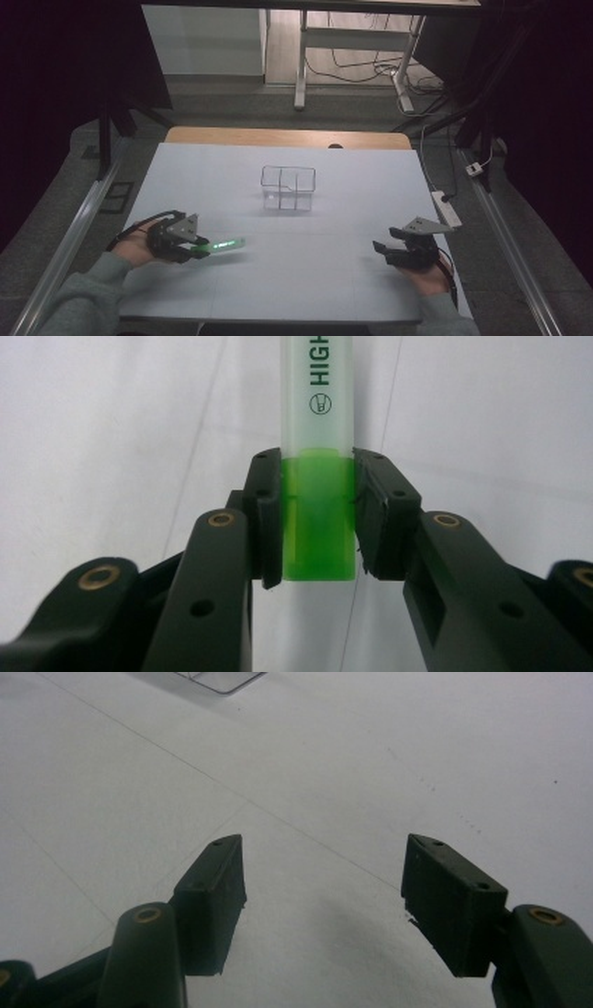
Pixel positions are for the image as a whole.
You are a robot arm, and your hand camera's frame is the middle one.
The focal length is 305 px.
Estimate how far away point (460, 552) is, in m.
0.066
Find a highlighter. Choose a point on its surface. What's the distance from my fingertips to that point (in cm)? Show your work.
Where the fingertips would meet: at (309, 490), depth ~ 10.8 cm
Highlighter: at (321, 510), depth ~ 9.0 cm
Ahead = object depth - fingertip depth = 9.0 - 10.8 = -1.8 cm
Right of the fingertips ~ 0.3 cm
Down from the fingertips ~ 0.6 cm
Distance = sqrt(ahead**2 + right**2 + down**2) = sqrt((-1.8)**2 + 0.3**2 + 0.6**2) = 1.9 cm
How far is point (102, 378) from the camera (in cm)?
16.4
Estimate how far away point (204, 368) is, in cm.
15.8
